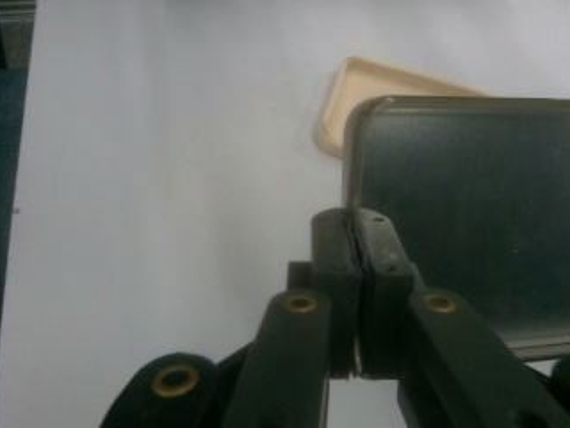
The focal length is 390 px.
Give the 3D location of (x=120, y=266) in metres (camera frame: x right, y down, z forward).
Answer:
(-0.080, 0.026, 0.195)

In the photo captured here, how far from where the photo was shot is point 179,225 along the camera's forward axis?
207 millimetres

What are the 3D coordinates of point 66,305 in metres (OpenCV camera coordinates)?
(-0.100, 0.042, 0.185)

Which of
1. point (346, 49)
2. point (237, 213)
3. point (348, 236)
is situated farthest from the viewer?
point (346, 49)

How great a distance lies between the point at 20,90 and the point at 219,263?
23.0 cm

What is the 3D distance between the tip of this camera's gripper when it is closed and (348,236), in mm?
19

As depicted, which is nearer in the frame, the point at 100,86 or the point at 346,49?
the point at 100,86

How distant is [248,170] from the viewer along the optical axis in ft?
0.737

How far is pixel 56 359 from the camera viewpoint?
174 mm

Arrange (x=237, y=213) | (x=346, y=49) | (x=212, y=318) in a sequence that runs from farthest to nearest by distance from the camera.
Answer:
(x=346, y=49) > (x=237, y=213) > (x=212, y=318)

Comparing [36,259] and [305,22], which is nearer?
[36,259]

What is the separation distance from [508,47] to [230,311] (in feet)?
0.955

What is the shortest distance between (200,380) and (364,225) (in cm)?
5.2

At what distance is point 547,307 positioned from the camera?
0.387ft

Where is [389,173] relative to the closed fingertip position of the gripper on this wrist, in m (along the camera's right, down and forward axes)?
(0.014, -0.018, 0.001)

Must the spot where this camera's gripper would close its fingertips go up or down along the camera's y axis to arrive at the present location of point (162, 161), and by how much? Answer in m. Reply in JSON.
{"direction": "up", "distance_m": 0.036}

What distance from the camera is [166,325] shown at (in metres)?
0.183

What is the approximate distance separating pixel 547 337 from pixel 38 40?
31.9cm

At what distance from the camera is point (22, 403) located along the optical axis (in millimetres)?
166

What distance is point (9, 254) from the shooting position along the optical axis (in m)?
0.194

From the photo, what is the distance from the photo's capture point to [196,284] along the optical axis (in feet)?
0.633

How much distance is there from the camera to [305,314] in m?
0.068

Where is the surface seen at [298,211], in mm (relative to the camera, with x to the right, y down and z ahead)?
(8, -1, 215)

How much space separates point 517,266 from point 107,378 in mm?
168

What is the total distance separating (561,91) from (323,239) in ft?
0.950

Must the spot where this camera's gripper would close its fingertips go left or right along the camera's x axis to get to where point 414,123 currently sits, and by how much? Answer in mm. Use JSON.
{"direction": "right", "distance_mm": 20}
